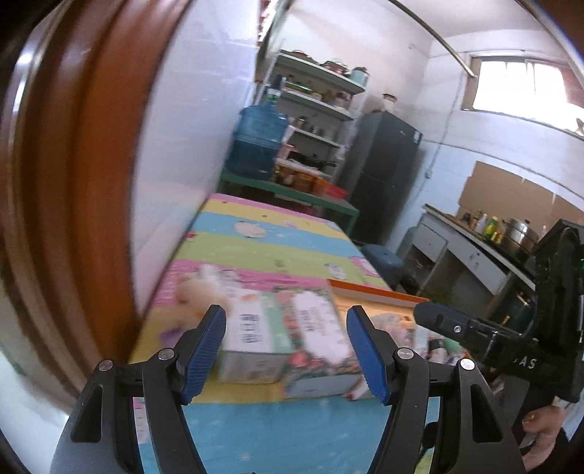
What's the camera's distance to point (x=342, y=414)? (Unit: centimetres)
Roughly 20.7 cm.

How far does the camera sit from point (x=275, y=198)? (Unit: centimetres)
Roughly 188.5 cm.

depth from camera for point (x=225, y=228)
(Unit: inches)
Roughly 21.4 in.

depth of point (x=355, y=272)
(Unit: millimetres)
Roughly 564 mm.

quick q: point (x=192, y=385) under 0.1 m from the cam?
Yes.

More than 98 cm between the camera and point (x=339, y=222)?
Yes.

